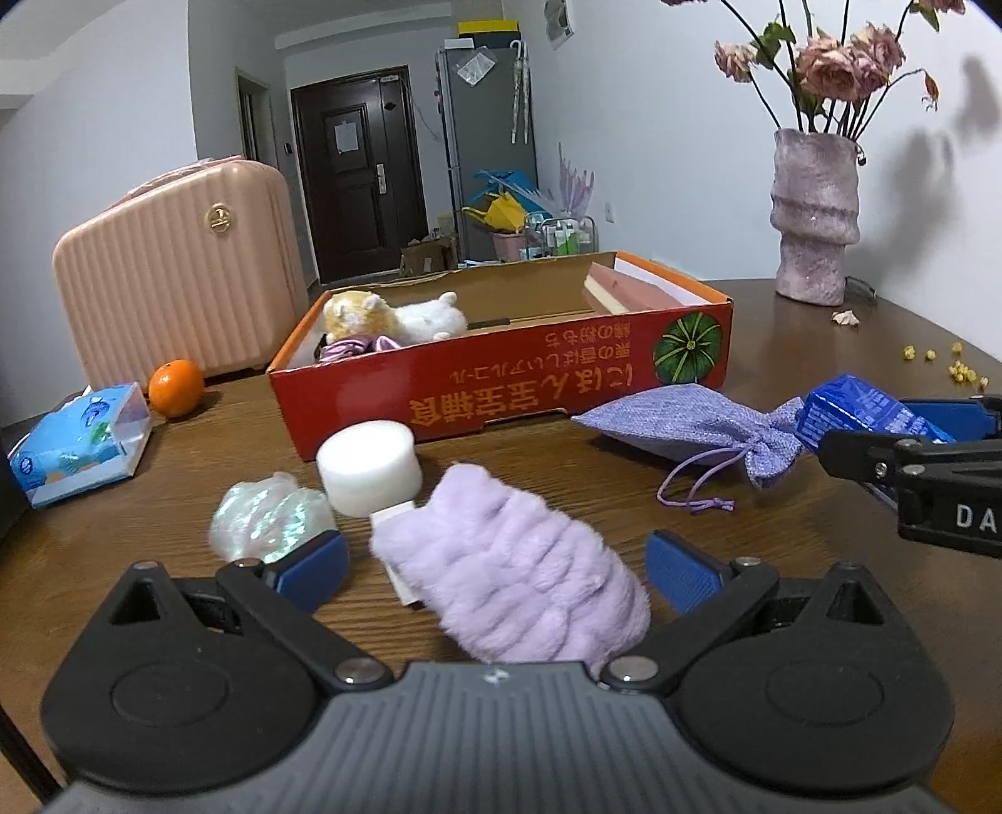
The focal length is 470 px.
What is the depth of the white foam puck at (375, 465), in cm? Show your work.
Actual size ≈ 5.6 cm
Edge pixels: (322, 483), (416, 452)
Size in the image = √((416 − 322)² + (483 − 452)²) = 99 px
Depth = focal length × actual size / size in the image = 470 × 5.6 / 99 = 26.6 cm
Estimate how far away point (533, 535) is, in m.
0.151
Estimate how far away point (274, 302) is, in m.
0.437
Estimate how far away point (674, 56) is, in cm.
95.3
